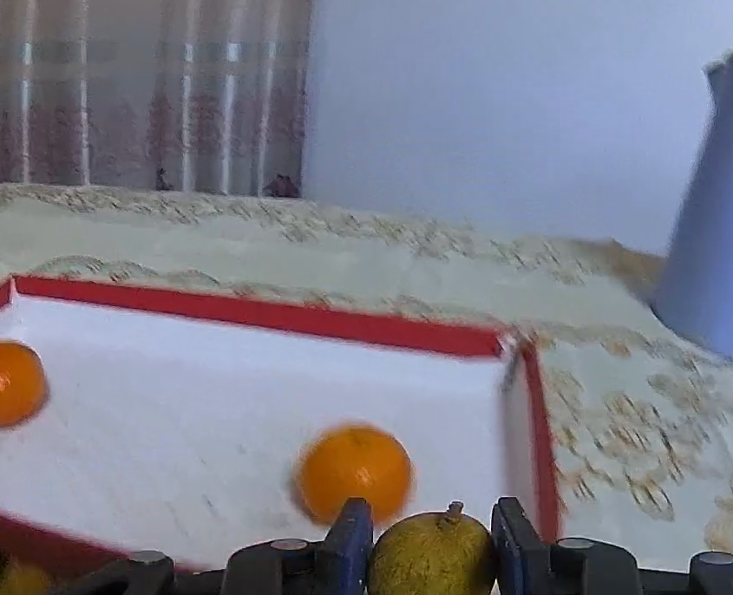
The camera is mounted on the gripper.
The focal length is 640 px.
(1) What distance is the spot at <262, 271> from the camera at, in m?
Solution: Close to 0.494 metres.
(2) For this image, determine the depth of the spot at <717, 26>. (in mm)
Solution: About 855 millimetres from the camera.
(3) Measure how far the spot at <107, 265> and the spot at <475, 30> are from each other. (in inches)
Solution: I get 34.0 inches.
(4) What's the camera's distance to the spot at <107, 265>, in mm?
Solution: Maybe 484 millimetres.
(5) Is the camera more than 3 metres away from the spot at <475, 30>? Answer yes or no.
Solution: No
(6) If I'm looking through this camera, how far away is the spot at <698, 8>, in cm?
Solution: Approximately 86.4 centimetres.
